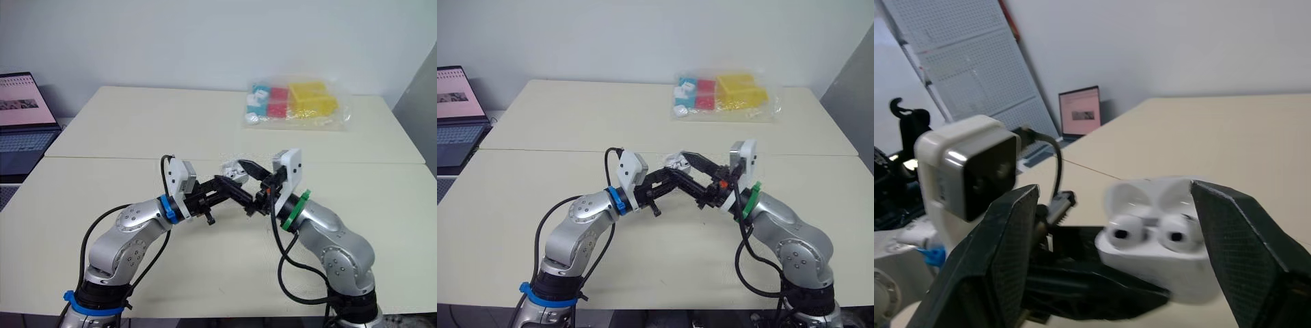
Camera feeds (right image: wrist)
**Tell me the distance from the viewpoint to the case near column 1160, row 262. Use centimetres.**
10.2cm

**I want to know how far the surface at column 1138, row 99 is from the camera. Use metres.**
0.892m

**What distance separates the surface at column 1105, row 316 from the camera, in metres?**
0.111m

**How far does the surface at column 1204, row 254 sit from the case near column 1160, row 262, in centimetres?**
1.6cm

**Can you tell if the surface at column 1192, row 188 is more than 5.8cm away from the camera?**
yes

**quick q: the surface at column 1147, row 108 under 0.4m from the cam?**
no

